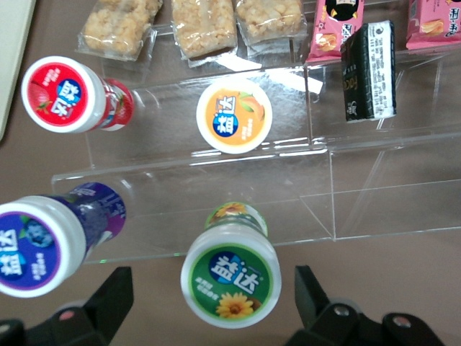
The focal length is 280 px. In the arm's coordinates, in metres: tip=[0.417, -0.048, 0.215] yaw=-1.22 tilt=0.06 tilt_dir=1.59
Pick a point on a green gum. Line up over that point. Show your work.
Green gum: at (230, 275)
Where the gripper would land: (216, 268)
Offset right in the image ≈ 0.009 m
Offset up in the image ≈ 0.000 m
Image right, in the arm's axes = (cos(yaw), sin(yaw)) = (cos(-1.22), sin(-1.22)) = (0.344, -0.939)
Image up, in the arm's axes = (-sin(yaw), cos(yaw)) = (0.939, 0.344)
Move = offset right × image right + offset up × image up = 0.009 × (0.344, -0.939) + 0.000 × (0.939, 0.344) = (0.003, -0.008) m
Goal = tip + move = (0.417, -0.048) + (0.003, -0.008) = (0.420, -0.056) m
Length of the move = √(0.003² + (-0.008)²) = 0.009 m
Lined up already (within 0.02 m)? 0.009 < 0.02, so yes
